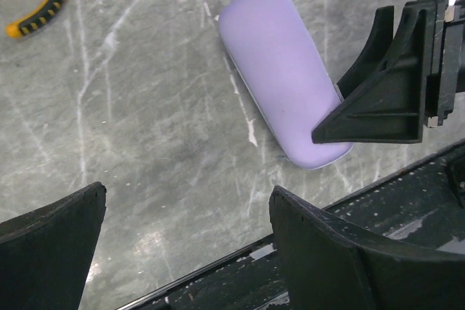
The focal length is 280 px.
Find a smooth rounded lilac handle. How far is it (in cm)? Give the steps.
Location: (267, 39)
Edge pixels: (253, 97), (321, 60)
Apparent size = √((321 - 253)² + (97 - 60)²) = 77 px
Actual size ≈ 6.8 cm
Distance = focal length · actual size / apparent size = 280 · 6.8 / 77 = 24.7 cm
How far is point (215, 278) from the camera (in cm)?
31.3
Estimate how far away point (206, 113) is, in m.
0.310
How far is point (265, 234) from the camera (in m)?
0.327
